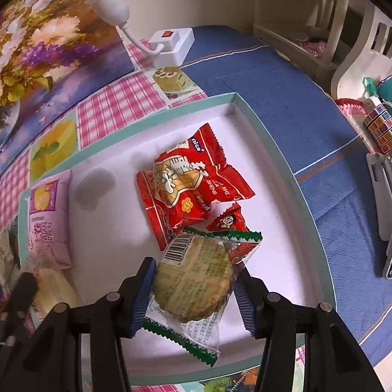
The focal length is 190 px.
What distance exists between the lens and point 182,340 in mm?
73

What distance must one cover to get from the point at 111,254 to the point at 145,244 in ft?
0.119

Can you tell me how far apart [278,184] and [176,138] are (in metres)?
0.109

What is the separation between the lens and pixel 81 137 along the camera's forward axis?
20.8 cm

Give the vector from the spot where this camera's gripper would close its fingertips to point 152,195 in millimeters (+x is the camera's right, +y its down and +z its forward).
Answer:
(-33, -49, 23)

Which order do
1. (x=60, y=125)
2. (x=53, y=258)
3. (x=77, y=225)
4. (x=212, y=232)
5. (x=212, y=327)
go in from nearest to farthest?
1. (x=212, y=327)
2. (x=212, y=232)
3. (x=53, y=258)
4. (x=77, y=225)
5. (x=60, y=125)

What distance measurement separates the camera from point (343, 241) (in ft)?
0.440

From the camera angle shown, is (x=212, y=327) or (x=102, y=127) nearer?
(x=212, y=327)

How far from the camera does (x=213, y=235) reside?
0.352 ft

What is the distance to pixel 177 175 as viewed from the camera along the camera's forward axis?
0.394 ft

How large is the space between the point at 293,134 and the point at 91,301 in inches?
10.69

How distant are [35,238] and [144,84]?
23.8cm

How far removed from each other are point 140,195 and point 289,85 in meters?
0.241

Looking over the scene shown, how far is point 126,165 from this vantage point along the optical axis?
0.180 metres

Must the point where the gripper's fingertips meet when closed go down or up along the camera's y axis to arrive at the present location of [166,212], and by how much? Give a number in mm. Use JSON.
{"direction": "up", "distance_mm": 36}

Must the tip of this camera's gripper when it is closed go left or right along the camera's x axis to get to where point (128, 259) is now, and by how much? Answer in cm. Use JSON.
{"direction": "left", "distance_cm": 5.8}

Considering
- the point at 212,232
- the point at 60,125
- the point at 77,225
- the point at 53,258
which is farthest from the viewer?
the point at 60,125

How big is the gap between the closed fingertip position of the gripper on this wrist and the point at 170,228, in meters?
0.030

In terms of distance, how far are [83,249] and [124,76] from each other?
26.8 cm

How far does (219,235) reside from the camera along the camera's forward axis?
10.5cm

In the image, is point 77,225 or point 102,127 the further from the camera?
point 102,127

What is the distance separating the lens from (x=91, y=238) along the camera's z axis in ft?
0.524

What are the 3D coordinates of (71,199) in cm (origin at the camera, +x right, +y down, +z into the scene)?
(-14.2, 0.1, 17.7)

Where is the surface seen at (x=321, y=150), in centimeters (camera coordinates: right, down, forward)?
(13.8, -5.3, 16.6)

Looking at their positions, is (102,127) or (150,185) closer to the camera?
(150,185)

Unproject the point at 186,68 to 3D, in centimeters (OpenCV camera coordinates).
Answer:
(-1.1, -19.0, 22.8)

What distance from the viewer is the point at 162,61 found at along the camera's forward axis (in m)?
0.228
